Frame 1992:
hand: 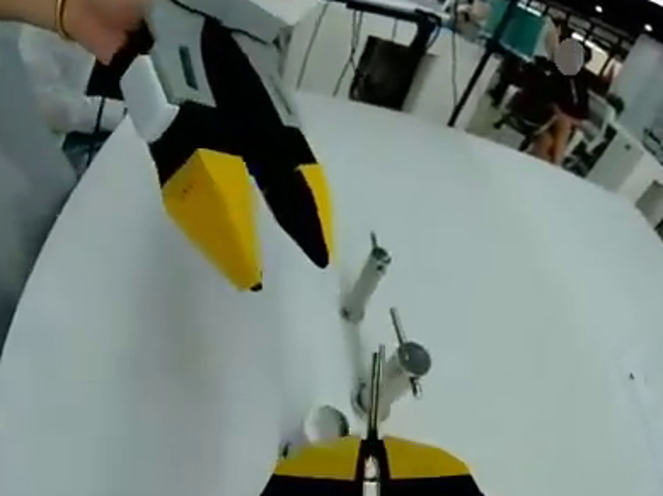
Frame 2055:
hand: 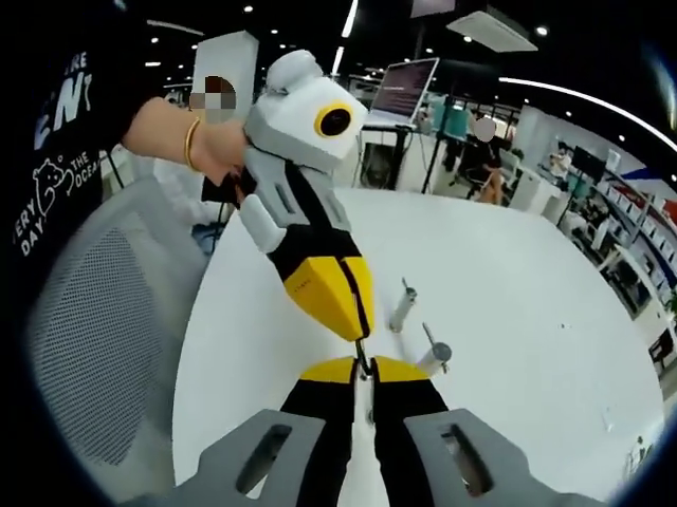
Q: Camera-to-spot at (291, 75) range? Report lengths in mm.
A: 109
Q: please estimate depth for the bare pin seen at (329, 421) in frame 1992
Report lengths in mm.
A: 135
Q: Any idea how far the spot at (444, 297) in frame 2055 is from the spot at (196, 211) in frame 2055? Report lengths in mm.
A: 812
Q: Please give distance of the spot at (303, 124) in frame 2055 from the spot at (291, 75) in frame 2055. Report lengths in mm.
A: 42
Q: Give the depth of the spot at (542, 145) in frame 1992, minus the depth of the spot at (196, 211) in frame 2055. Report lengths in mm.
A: 1308
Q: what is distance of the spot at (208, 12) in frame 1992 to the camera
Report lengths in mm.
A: 133
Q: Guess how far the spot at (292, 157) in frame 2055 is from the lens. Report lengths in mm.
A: 141
